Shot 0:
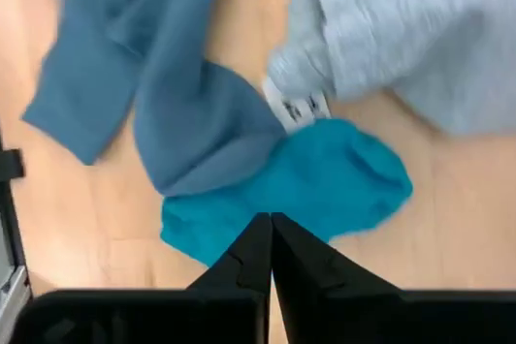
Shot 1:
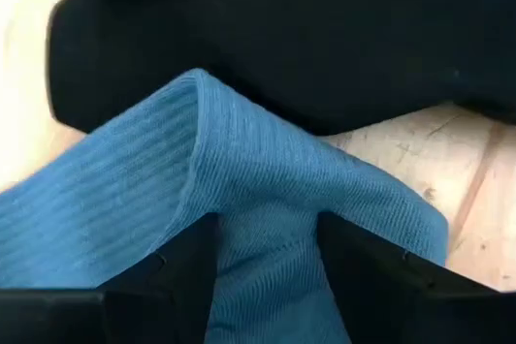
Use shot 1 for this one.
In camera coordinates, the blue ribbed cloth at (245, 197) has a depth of 0.100 m.
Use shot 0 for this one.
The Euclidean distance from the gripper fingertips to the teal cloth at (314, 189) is 0.104 m.
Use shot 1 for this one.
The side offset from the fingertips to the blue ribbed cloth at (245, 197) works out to 0.008 m left.
